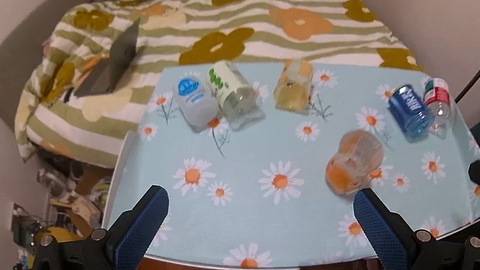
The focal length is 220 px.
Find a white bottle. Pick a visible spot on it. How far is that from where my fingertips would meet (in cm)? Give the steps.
Where the fingertips would meet: pixel (261, 182), depth ~ 13.1 cm
White bottle: pixel (199, 107), depth ~ 34.0 cm
Ahead = object depth - fingertip depth = 34.0 - 13.1 = 20.9 cm
Right of the fingertips ~ -10.0 cm
Down from the fingertips ~ -6.3 cm
Straight-line distance = sqrt(ahead**2 + right**2 + down**2) = sqrt(20.9**2 + (-10.0)**2 + (-6.3)**2) = 24.0 cm
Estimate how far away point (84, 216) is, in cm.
65.0
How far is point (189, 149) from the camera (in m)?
0.350
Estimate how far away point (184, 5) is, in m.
1.078
